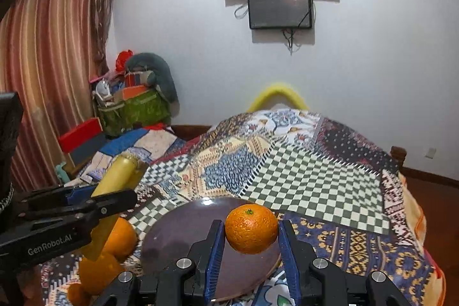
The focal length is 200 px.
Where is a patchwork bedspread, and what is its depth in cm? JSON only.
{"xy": [302, 165], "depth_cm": 41.6}
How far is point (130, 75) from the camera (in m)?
1.25
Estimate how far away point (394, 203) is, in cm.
33.3
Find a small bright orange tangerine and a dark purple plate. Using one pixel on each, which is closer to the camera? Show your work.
Small bright orange tangerine: at (251, 225), depth ≈ 11.1 cm
Dark purple plate: at (167, 242), depth ≈ 25.1 cm
Depths: 11.1 < 25.1
Closer: small bright orange tangerine
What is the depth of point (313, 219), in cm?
29.0
